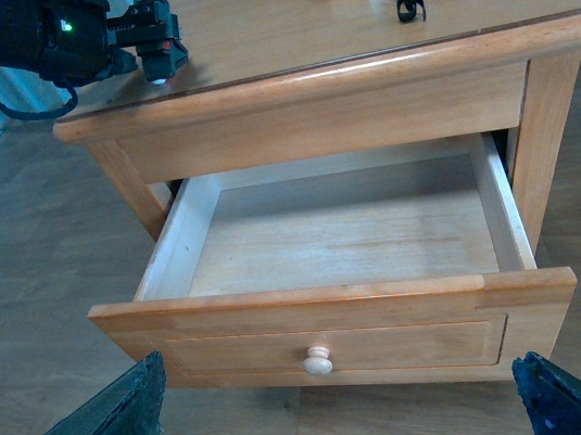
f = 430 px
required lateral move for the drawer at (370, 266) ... Right
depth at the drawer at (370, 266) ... 45.5 cm
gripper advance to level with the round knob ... 18.4 cm
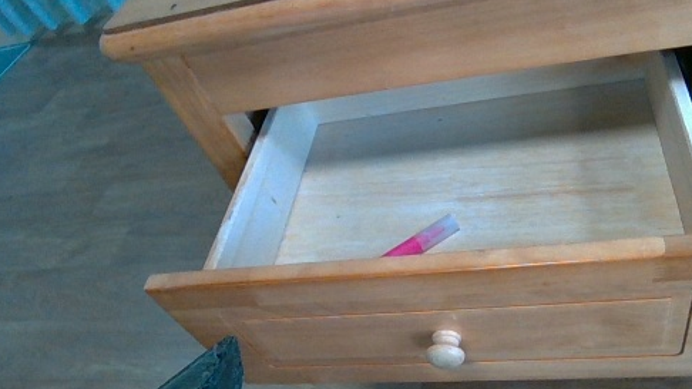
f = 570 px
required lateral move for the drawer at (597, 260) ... Right
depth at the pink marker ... 46.4 cm
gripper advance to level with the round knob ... 18.4 cm
